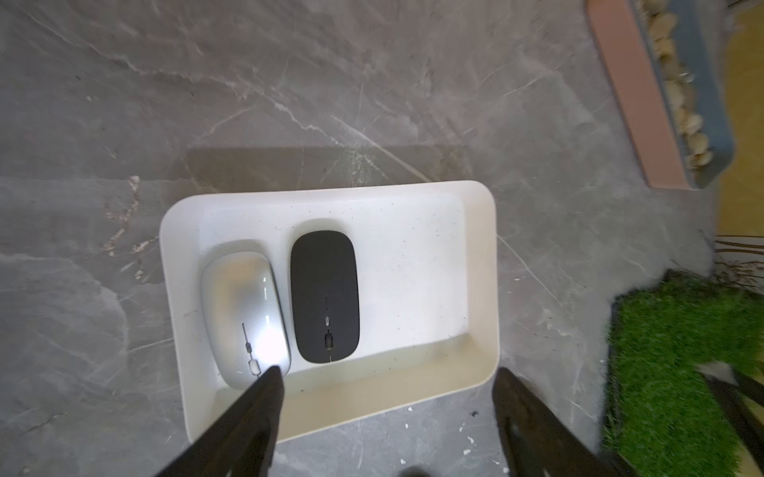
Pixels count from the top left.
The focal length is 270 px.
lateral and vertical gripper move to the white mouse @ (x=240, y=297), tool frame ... Left: 0.11 m, down: 0.05 m.
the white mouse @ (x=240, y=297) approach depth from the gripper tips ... 0.10 m.
